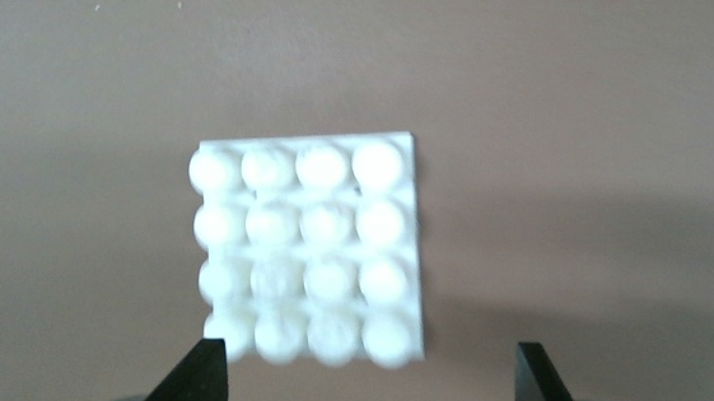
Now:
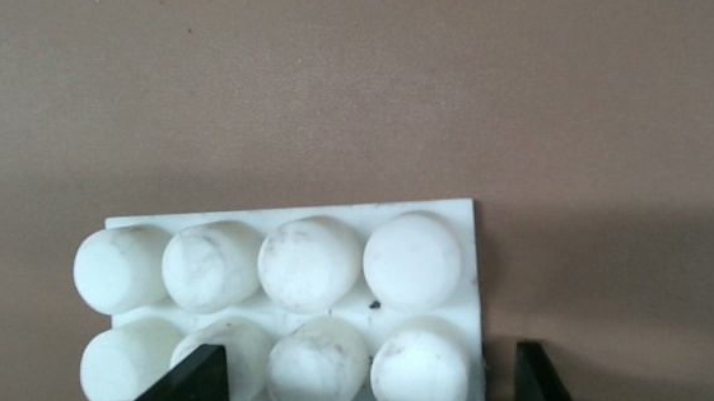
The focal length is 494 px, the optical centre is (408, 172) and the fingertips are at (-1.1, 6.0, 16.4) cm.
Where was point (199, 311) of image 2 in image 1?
[263, 191]
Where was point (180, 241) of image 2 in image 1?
[252, 152]
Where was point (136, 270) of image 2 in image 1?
[227, 170]
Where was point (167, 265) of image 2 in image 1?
[244, 166]
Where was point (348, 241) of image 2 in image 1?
[343, 153]
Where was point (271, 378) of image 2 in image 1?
[303, 225]
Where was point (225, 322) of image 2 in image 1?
[277, 200]
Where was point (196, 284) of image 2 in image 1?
[261, 177]
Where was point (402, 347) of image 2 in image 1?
[372, 208]
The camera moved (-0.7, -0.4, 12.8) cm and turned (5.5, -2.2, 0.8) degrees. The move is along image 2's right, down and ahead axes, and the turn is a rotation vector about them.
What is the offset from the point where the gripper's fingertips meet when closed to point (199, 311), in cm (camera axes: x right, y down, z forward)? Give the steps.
Same point in image 1: (263, 191)
Lens distortion: small
Without the rotation = (263, 191) rotated by (-5.5, 2.2, -0.8) degrees = (283, 240)
Shift in x = 283 - 199 = 84 px
Pixels from centre = 283 - 408 = -125 px
Depth = (focal length × move right - pixels from centre × move ahead) / shift = (494 × (-0.7) - (-125) × 12.8) / 84 = (-345.8 - (-1600)) / 84 = 1254.2 / 84 = 14.9 cm
Right of the camera = (x - centre x) × depth / focal length = (199 - 408) × 14.9 / 494 = -6.3 cm
Down from the camera = (y - centre y) × depth / focal length = (311 - 172) × 14.9 / 494 = 4.2 cm
Offset = (right, down, depth) - fingertips = (-6.3, 4.2, 14.9) - (-1.1, 6.0, 16.4) = (-5.2, -1.8, -1.5) cm
Between the fingers? no
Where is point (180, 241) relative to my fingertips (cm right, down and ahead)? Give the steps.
Same point in image 1: (252, 152)
Lens distortion: small
Without the rotation = (252, 152) rotated by (-5.5, 2.2, -0.8) degrees = (273, 201)
Shift in x = 273 - 180 = 93 px
Pixels from centre = 273 - 408 = -135 px
Depth = (focal length × move right - pixels from centre × move ahead) / shift = (494 × (-0.7) - (-135) × 12.8) / 93 = (-345.8 - (-1728)) / 93 = 1382.2 / 93 = 14.9 cm
Right of the camera = (x - centre x) × depth / focal length = (180 - 408) × 14.9 / 494 = -6.9 cm
Down from the camera = (y - centre y) × depth / focal length = (241 - 172) × 14.9 / 494 = 2.1 cm
Offset = (right, down, depth) - fingertips = (-6.9, 2.1, 14.9) - (-1.1, 6.0, 16.4) = (-5.8, -3.9, -1.5) cm
Between the fingers? no
